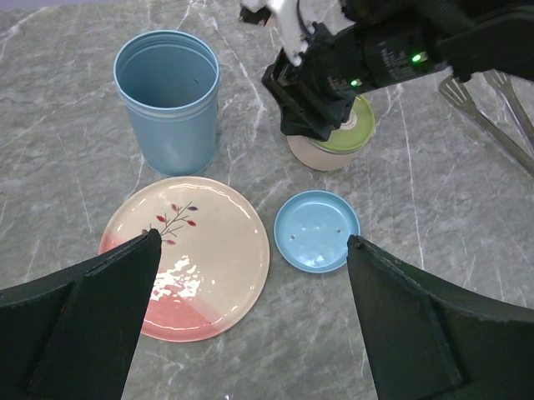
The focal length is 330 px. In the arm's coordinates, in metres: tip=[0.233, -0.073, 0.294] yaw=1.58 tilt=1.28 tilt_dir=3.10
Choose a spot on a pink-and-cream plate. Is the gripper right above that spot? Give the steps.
Pink-and-cream plate: pixel (214, 264)
Where the gripper would land: (222, 301)
Gap right in the picture ≈ -0.013 m
Gap up in the picture ≈ 0.045 m
Picture right, in the arm's axes = (cos(yaw), sin(yaw)) = (cos(1.58), sin(1.58)) = (-0.009, 1.000)
Picture up, in the arm's axes = (-sin(yaw), cos(yaw)) = (-1.000, -0.009)
Move = gap right × picture right + gap up × picture up = -0.013 × (-0.009, 1.000) + 0.045 × (-1.000, -0.009) = (-0.045, -0.013) m
Goal = tip + move = (0.233, -0.073) + (-0.045, -0.013) = (0.188, -0.086) m
Length of the move = √((-0.045)² + (-0.013)²) = 0.047 m
Lined up (within 0.02 m)? 0.047 ≥ 0.02, so no
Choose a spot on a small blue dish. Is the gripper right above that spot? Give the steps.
Small blue dish: pixel (315, 221)
Where the gripper would land: (222, 301)
Gap right in the picture ≈ 0.122 m
Gap up in the picture ≈ 0.111 m
Picture right, in the arm's axes = (cos(yaw), sin(yaw)) = (cos(1.58), sin(1.58)) = (-0.009, 1.000)
Picture up, in the arm's axes = (-sin(yaw), cos(yaw)) = (-1.000, -0.009)
Move = gap right × picture right + gap up × picture up = 0.122 × (-0.009, 1.000) + 0.111 × (-1.000, -0.009) = (-0.112, 0.121) m
Goal = tip + move = (0.233, -0.073) + (-0.112, 0.121) = (0.121, 0.048) m
Length of the move = √((-0.112)² + 0.121²) = 0.165 m
Lined up (within 0.02 m)? 0.165 ≥ 0.02, so no
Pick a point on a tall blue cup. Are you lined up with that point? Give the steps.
Tall blue cup: pixel (165, 70)
Where the gripper would land: (222, 301)
Gap right in the picture ≈ -0.092 m
Gap up in the picture ≈ 0.261 m
Picture right, in the arm's axes = (cos(yaw), sin(yaw)) = (cos(1.58), sin(1.58)) = (-0.009, 1.000)
Picture up, in the arm's axes = (-sin(yaw), cos(yaw)) = (-1.000, -0.009)
Move = gap right × picture right + gap up × picture up = -0.092 × (-0.009, 1.000) + 0.261 × (-1.000, -0.009) = (-0.260, -0.094) m
Goal = tip + move = (0.233, -0.073) + (-0.260, -0.094) = (-0.027, -0.167) m
Length of the move = √((-0.260)² + (-0.094)²) = 0.276 m
Lined up (within 0.02 m)? 0.276 ≥ 0.02, so no
